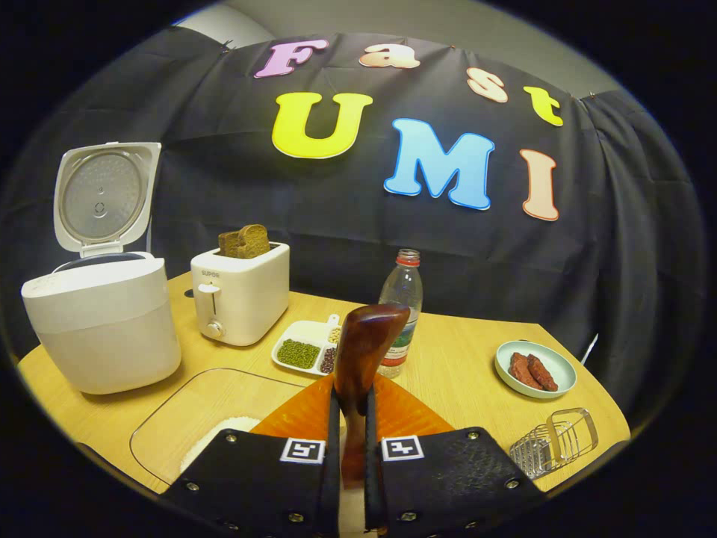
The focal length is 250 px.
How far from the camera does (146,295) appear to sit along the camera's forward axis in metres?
0.176

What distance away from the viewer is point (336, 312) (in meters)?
0.570

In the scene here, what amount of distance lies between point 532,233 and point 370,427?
86.0 centimetres

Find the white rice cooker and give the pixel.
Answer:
(101,329)

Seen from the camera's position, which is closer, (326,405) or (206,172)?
(326,405)

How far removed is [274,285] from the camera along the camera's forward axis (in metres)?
0.444

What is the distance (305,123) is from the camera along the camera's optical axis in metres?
0.632

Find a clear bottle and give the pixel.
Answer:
(400,300)

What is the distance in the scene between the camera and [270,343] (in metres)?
0.408

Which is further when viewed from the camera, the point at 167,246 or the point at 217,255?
the point at 167,246

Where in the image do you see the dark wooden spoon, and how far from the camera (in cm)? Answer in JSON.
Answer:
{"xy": [366, 350], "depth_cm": 9.4}

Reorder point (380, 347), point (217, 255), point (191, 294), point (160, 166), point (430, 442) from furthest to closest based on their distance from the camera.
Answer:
1. point (160, 166)
2. point (191, 294)
3. point (217, 255)
4. point (380, 347)
5. point (430, 442)

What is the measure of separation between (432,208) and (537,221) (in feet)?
1.320

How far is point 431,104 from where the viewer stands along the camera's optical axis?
617 mm

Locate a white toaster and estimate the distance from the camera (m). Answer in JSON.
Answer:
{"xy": [239, 302], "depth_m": 0.342}

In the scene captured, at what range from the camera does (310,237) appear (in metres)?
0.731

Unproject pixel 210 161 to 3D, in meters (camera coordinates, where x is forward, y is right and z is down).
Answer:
(0.634, -0.503, -0.424)

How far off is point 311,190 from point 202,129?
53.1 centimetres

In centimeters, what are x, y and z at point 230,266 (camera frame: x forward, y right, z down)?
(32.9, -19.4, -0.5)

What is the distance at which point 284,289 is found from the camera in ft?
1.668

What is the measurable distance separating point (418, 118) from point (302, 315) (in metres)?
0.772

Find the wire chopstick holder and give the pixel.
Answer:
[557, 441]
